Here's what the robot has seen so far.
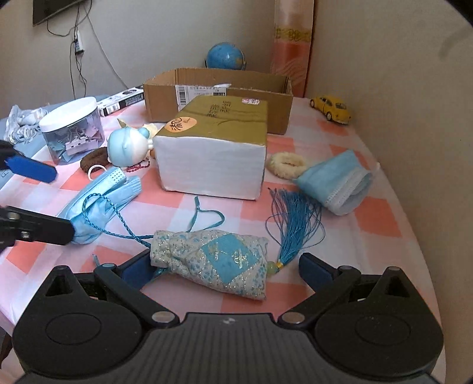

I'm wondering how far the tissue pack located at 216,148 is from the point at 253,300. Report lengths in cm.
11.6 centimeters
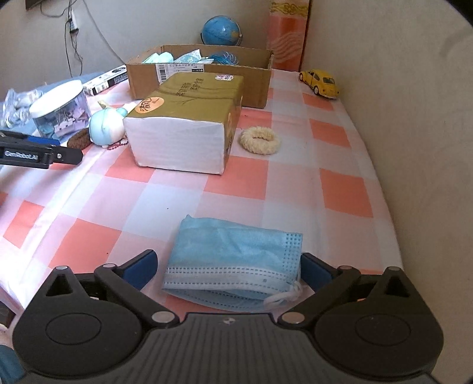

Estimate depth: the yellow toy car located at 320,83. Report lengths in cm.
34.7 centimeters
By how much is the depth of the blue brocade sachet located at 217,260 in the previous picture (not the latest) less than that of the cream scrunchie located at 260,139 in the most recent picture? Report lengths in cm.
12.5 centimeters
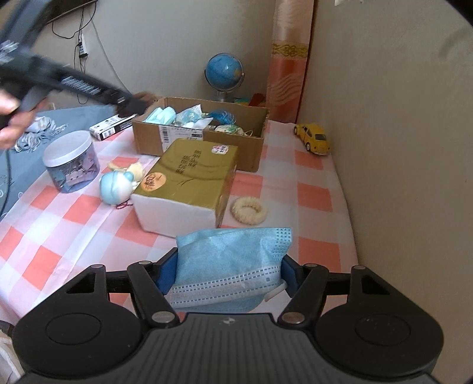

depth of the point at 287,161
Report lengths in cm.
39.2 centimeters
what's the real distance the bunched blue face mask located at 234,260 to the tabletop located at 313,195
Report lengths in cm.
24.7 centimeters
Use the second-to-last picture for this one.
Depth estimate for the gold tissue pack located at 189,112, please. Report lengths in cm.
17.4 centimeters
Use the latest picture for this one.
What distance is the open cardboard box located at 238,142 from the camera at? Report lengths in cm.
31.9 centimeters
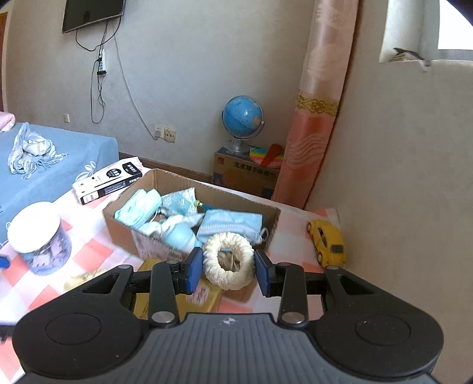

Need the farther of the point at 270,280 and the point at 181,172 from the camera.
the point at 181,172
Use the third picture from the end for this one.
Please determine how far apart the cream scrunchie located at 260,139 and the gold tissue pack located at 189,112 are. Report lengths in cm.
10.5 centimeters
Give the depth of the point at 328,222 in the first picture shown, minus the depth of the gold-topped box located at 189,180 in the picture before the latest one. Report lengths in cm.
-5.2 centimeters
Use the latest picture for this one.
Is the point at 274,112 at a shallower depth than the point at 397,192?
no
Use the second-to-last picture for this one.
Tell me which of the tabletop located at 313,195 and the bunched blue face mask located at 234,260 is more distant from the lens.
the tabletop
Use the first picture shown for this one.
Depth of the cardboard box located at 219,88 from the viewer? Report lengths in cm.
27.7 centimeters
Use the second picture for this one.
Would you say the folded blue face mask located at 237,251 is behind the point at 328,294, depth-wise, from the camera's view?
yes
